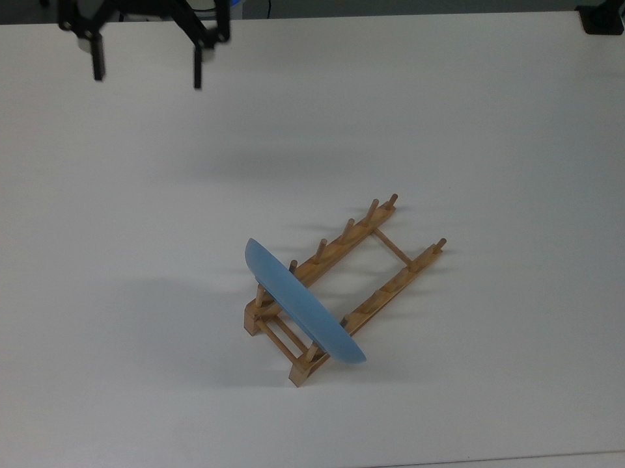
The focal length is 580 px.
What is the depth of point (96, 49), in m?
0.526
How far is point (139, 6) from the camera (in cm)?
50.3
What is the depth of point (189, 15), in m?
0.513
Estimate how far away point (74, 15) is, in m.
0.510
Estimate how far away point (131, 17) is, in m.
0.511
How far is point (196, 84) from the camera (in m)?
0.543
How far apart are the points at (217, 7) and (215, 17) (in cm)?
0.8
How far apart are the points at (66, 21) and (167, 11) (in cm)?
9.1
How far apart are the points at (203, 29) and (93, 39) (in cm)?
10.0
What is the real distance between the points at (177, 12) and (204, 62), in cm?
5.2
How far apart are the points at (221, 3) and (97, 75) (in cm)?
13.4
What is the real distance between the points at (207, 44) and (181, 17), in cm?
3.4
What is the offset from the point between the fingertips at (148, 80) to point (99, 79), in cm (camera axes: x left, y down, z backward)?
4.4, 0.1, 0.8
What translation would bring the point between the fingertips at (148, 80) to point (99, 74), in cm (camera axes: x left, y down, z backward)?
4.3, -0.3, 1.3
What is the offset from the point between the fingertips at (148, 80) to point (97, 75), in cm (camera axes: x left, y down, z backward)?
4.5, -0.1, 1.4
